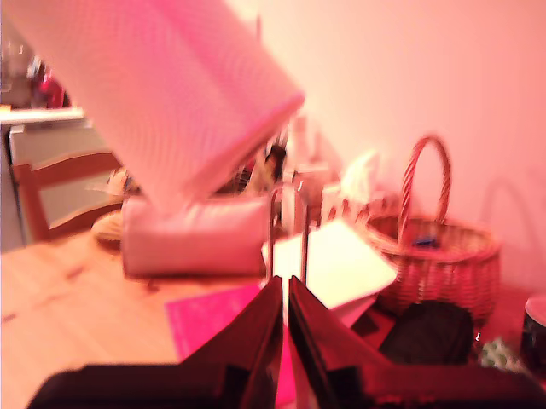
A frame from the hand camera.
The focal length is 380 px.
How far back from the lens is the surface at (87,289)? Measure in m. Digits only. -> 0.65
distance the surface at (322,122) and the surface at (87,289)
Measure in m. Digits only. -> 0.58
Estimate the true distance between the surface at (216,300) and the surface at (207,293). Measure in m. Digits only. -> 0.03
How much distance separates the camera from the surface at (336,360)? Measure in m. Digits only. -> 0.08
